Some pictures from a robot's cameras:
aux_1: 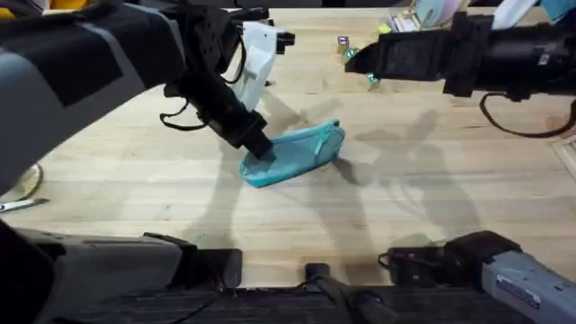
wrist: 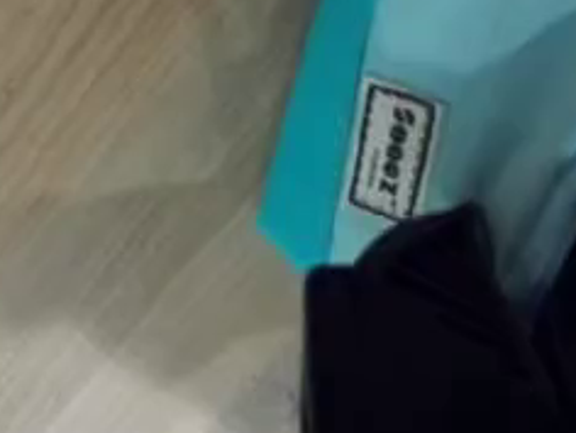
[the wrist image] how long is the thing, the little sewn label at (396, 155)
30 mm
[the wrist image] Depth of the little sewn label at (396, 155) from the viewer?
210 mm
